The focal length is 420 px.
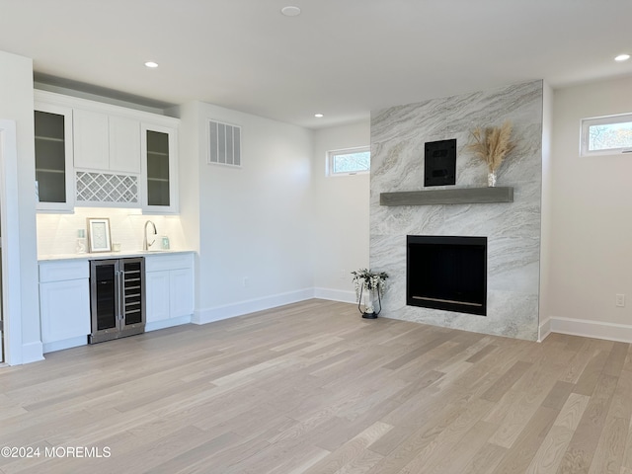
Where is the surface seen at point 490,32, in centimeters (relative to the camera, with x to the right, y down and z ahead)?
(133, -156, 320)

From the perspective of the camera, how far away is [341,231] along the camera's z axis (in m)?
6.58

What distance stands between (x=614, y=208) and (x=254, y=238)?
426 cm

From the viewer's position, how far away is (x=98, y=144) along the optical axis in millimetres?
4508

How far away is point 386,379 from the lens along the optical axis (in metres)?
3.32

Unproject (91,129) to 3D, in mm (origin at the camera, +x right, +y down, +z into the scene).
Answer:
(-2372, -1131, 4445)

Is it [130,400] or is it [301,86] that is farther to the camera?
[301,86]

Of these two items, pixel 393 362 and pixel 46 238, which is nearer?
pixel 393 362

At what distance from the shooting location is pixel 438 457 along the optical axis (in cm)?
223

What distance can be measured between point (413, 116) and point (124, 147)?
3.45m

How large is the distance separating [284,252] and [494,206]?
305cm

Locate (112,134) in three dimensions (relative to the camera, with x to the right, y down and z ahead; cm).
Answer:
(-224, -112, 462)

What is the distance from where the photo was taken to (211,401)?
2.91m

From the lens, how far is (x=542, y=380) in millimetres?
3309

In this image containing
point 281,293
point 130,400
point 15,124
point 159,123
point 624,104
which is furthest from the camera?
point 281,293

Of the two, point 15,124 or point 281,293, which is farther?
point 281,293

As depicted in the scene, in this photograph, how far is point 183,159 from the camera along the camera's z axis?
17.4 feet

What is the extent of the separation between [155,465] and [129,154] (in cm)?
363

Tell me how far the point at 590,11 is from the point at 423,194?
2.45 m

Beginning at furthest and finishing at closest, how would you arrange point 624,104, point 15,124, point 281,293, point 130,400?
point 281,293
point 624,104
point 15,124
point 130,400

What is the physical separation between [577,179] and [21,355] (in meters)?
5.76

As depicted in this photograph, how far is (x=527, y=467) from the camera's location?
84.2 inches

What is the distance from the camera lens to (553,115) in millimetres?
4703
